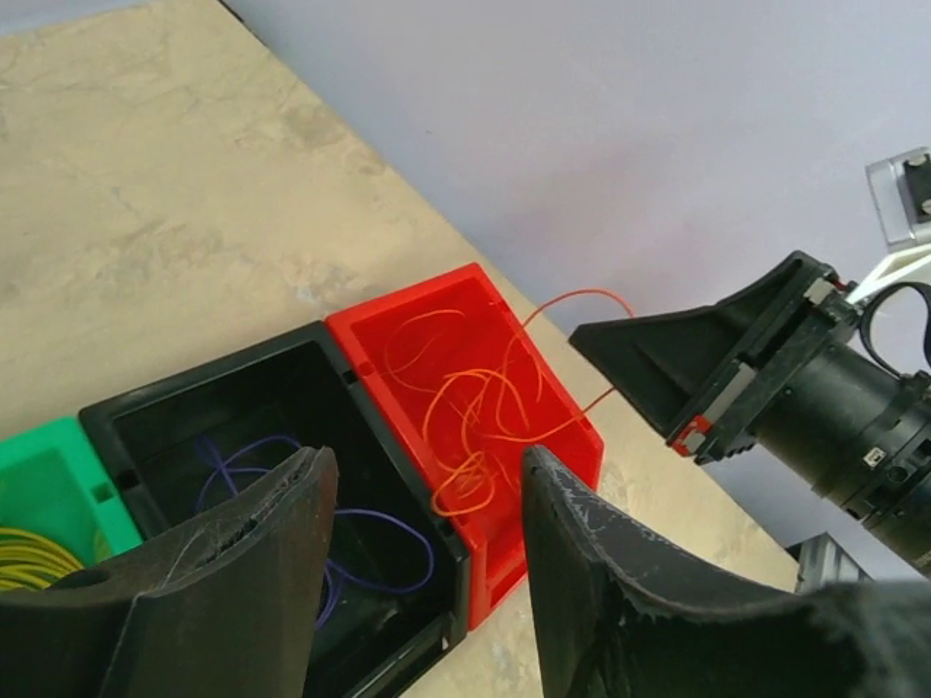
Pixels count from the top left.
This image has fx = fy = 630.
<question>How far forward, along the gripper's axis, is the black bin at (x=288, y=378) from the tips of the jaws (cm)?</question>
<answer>13.8 cm.</answer>
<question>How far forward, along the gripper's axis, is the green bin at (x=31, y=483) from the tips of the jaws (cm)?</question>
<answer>4.9 cm.</answer>
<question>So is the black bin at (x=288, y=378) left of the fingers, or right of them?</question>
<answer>Left.</answer>
